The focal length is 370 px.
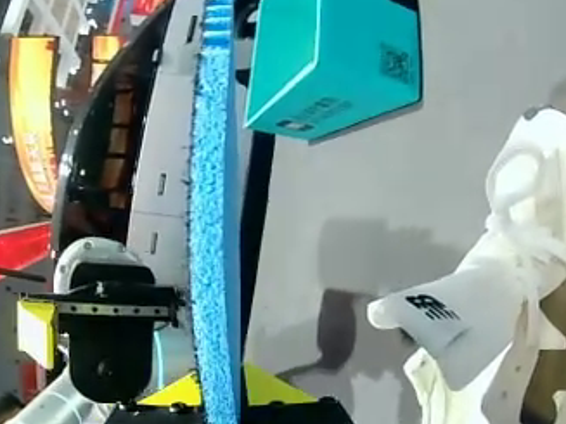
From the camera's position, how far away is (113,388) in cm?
23.1

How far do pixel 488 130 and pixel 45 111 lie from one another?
6712 millimetres

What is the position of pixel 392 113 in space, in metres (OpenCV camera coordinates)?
(0.148, -0.132, 0.467)

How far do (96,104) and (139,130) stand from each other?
38.7 cm

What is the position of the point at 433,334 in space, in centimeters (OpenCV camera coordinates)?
(6.1, 4.7, 13.1)

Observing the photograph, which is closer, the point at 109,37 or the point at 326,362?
the point at 326,362

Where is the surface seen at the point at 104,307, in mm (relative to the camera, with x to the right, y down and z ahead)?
(-118, 63, 218)

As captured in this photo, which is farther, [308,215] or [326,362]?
[308,215]

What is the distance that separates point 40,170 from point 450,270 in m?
6.70

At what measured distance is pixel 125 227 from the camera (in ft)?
8.32

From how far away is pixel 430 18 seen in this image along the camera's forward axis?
1.263 ft

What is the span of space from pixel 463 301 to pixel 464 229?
20.1 cm

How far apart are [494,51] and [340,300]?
39.8 cm

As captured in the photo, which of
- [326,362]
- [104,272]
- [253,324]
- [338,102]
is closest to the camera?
[104,272]

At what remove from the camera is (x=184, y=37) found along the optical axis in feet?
8.17

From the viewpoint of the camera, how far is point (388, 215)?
1.483ft

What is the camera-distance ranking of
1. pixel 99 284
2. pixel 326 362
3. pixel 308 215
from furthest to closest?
1. pixel 308 215
2. pixel 326 362
3. pixel 99 284

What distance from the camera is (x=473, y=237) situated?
31.0cm

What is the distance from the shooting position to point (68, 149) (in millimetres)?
2290

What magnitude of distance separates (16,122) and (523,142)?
23.073 feet

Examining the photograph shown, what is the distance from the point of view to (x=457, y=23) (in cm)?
33.8

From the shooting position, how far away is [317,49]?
362 mm

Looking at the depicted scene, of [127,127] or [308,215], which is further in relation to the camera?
[127,127]
